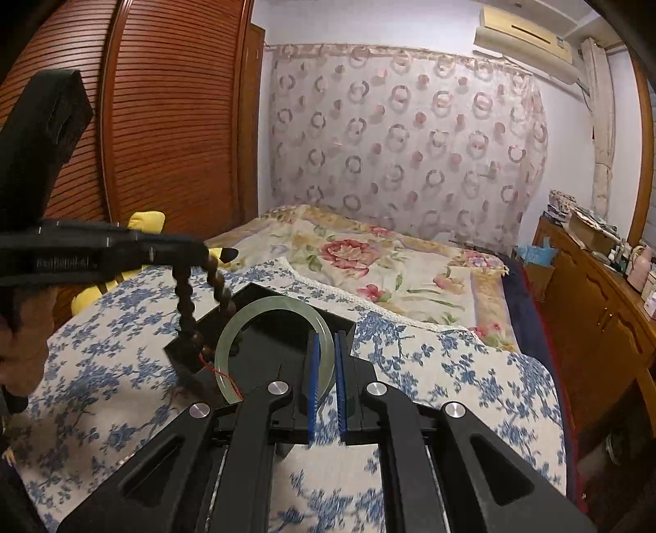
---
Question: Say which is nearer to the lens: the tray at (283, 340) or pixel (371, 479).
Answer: pixel (371, 479)

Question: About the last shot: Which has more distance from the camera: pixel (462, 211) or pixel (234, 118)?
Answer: pixel (462, 211)

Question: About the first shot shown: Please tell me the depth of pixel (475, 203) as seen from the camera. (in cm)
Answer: ~165.5 centimetres

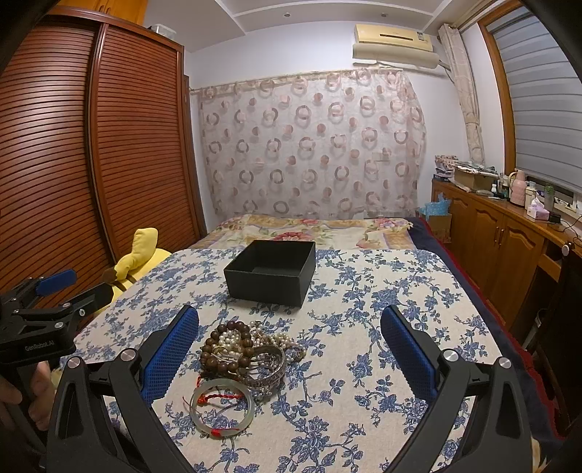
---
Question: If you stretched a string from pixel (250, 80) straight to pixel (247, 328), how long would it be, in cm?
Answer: ~239.8 centimetres

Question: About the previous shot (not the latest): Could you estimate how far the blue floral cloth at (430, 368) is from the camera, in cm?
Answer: ~25.3 centimetres

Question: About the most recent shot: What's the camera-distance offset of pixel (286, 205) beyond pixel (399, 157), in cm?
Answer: ~42.4 centimetres

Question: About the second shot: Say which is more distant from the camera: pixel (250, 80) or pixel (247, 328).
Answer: pixel (250, 80)

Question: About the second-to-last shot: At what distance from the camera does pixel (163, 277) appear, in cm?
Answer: ~37.3 centimetres

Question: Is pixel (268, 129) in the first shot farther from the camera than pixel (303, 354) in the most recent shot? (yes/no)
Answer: yes

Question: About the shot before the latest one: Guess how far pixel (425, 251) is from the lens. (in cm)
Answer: ~116.7 centimetres

